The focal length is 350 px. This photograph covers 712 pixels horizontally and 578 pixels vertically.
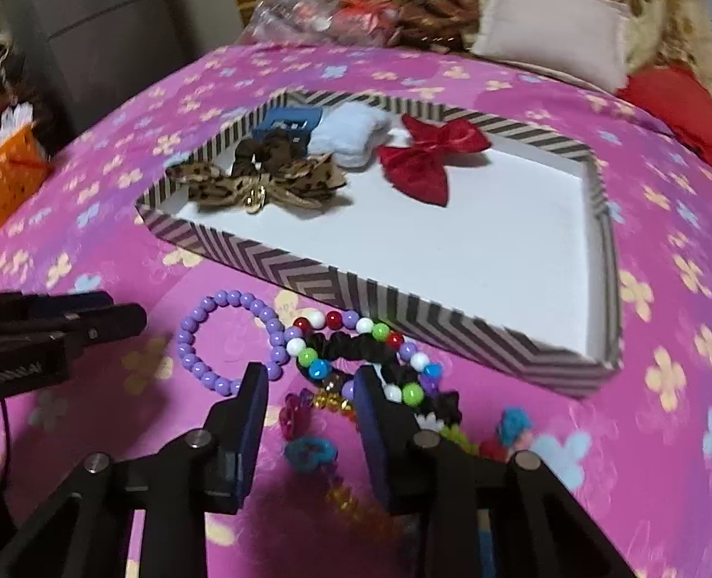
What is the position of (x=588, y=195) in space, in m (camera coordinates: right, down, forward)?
(0.196, -0.075, 0.229)

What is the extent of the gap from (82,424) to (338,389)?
0.531 feet

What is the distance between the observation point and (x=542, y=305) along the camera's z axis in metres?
0.183

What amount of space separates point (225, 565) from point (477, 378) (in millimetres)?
150

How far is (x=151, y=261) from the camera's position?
23.3 centimetres

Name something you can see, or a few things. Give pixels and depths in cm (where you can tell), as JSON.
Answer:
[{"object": "purple bead bracelet", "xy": [221, 344]}, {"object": "black scrunchie", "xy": [361, 350], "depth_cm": 16.7}, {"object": "red bow", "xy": [426, 160], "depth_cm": 25.5}, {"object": "colourful charm bracelet", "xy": [315, 445]}, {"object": "leopard bow", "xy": [261, 188], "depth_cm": 24.8}, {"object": "striped box", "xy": [322, 283], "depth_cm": 17.6}]

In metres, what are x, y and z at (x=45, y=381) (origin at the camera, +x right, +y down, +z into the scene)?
(-0.112, 0.035, 0.083)

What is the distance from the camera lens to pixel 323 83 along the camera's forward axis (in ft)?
1.499

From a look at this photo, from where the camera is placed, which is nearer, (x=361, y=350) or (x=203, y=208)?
(x=361, y=350)

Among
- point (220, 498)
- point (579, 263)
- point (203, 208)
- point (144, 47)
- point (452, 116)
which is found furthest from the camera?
point (144, 47)

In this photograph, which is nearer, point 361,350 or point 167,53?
point 361,350

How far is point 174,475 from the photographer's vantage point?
0.186 feet

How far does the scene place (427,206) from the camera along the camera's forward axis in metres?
0.244

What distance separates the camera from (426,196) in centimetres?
24.2

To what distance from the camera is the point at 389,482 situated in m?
0.067

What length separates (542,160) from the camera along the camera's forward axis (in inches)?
10.69

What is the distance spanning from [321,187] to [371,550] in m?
0.222

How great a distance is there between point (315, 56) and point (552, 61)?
552mm
